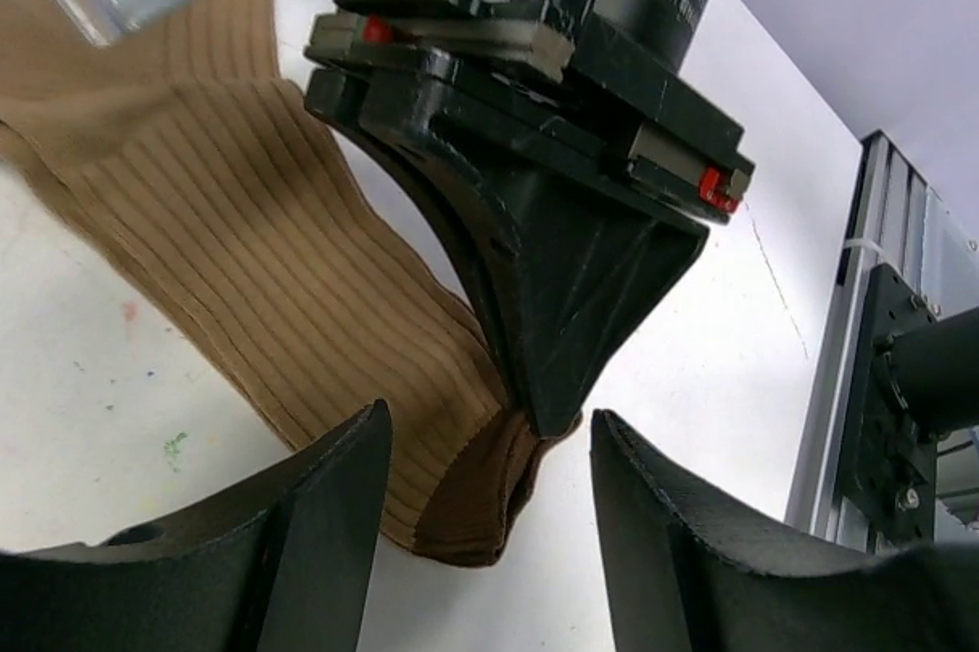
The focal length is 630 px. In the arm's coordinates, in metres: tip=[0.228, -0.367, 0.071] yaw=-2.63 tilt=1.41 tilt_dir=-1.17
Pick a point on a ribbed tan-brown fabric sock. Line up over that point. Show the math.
Ribbed tan-brown fabric sock: at (169, 144)
Going straight down, the gripper lands at: (396, 475)
Error right in the picture ≈ -0.085 m
Error up in the picture ≈ 0.088 m
Picture right, in the arm's axes = (cos(yaw), sin(yaw)) = (cos(-2.63), sin(-2.63)) = (-0.872, -0.490)
Picture up, in the arm's axes = (-sin(yaw), cos(yaw)) = (0.490, -0.872)
Move = error right * picture right + error up * picture up = -0.085 * (-0.872, -0.490) + 0.088 * (0.490, -0.872) = (0.117, -0.035) m
Goal = tip + move = (0.228, -0.367) + (0.117, -0.035) = (0.345, -0.402) m
Length of the move = sqrt(0.117^2 + (-0.035)^2) = 0.122 m
Lined up before the move (within 0.02 m)? 0.122 >= 0.02, so no
